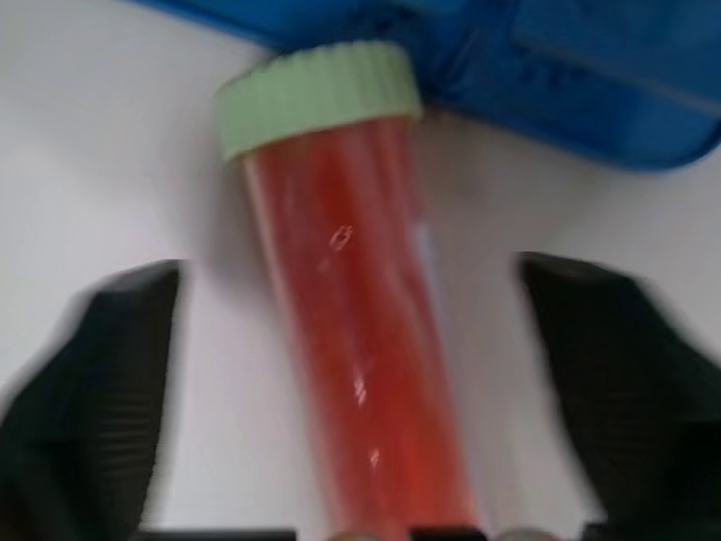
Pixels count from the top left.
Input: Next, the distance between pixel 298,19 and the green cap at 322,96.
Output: 23 millimetres
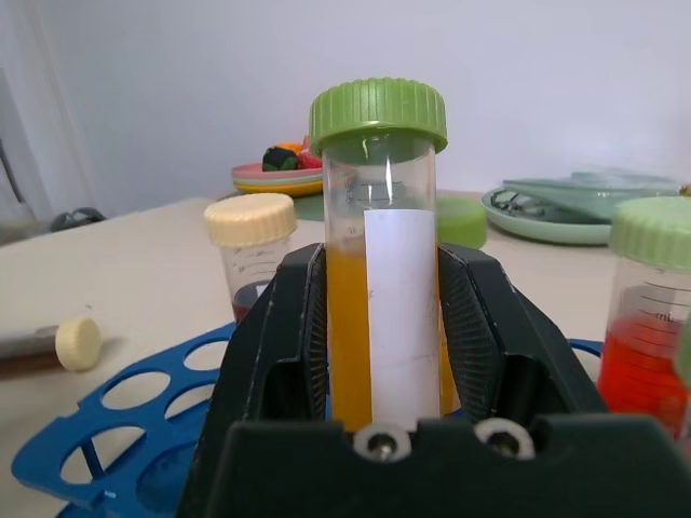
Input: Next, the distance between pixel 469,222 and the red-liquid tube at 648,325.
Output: 73 millimetres
